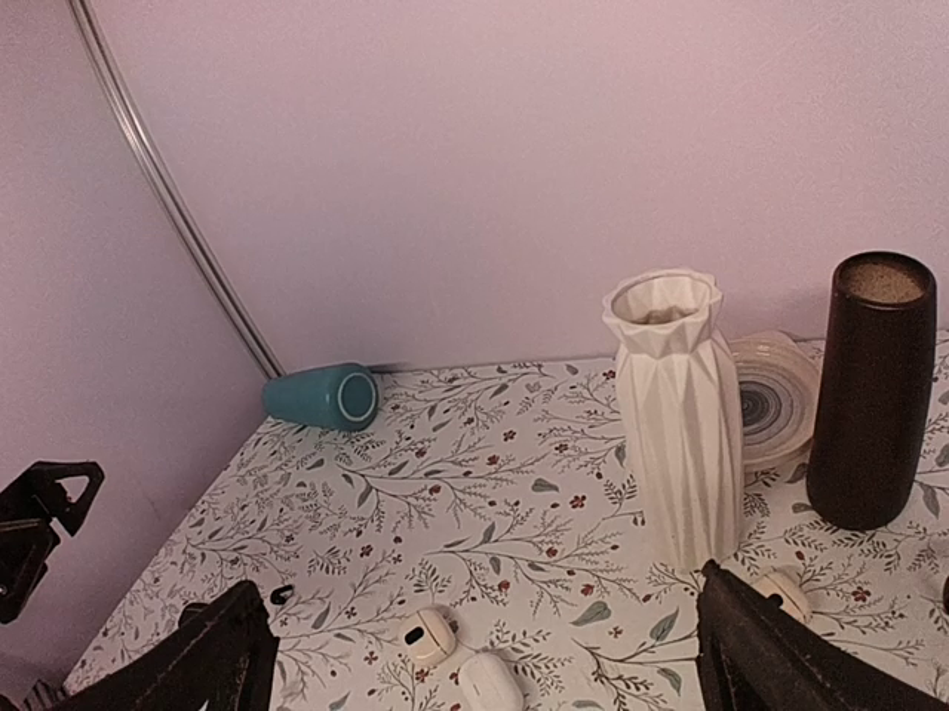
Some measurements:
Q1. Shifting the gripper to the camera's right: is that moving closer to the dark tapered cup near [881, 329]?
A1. Yes

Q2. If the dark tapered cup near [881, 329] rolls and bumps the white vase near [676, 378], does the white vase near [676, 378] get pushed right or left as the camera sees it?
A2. Left

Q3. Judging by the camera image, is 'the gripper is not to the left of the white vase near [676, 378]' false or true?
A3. False

